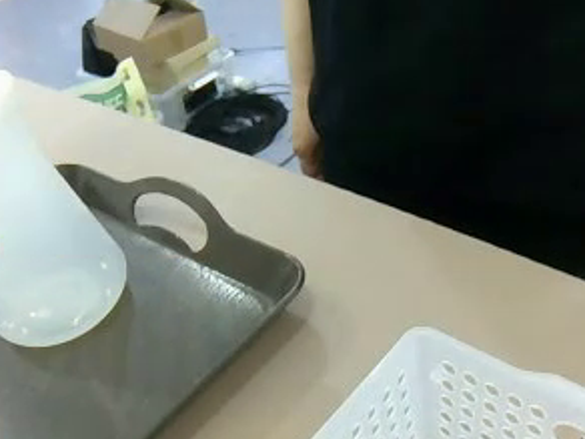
* **estimated depth of the spot at pixel x=473, y=1:** 469 millimetres
* **the spot at pixel x=1, y=379 observed depth:** 451 millimetres
* **depth to the spot at pixel x=165, y=81:** 2275 millimetres
